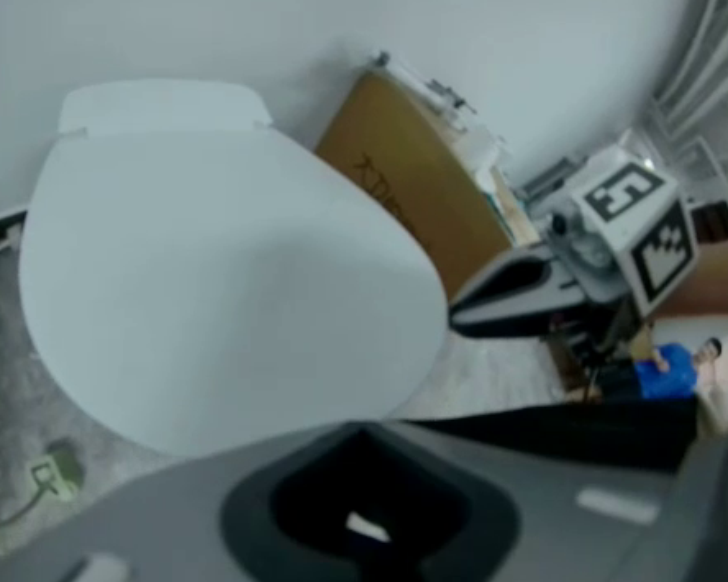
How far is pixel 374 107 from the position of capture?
649 mm

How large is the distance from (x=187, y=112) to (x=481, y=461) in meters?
0.578

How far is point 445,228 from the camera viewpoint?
60.8cm

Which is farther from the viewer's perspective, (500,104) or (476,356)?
(476,356)

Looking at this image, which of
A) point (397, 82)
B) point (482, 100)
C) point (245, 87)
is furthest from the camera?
point (482, 100)

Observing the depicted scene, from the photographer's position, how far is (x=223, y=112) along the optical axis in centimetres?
38.0

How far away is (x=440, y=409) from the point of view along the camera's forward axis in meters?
1.108

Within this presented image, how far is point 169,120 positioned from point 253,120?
0.163 metres

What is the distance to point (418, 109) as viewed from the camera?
58.1 centimetres

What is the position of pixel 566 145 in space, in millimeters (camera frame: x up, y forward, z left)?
(1564, 1989, -2137)

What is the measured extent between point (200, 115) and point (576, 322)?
0.596 meters

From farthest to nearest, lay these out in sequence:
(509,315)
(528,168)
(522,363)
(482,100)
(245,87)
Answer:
1. (528,168)
2. (522,363)
3. (482,100)
4. (245,87)
5. (509,315)

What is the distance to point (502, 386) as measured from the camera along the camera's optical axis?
5.095ft

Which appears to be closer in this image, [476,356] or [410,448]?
[410,448]

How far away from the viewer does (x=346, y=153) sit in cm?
76.6

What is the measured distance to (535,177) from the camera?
2711 mm

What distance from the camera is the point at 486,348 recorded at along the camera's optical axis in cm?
157.3

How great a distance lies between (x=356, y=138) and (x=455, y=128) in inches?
16.08

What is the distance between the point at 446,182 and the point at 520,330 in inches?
20.20

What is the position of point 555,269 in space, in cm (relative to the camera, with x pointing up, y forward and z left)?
(1.7, 16.2, -14.6)

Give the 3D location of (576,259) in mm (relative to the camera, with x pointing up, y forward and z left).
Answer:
(25, 154, -160)

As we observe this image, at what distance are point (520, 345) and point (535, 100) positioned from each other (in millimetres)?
1881
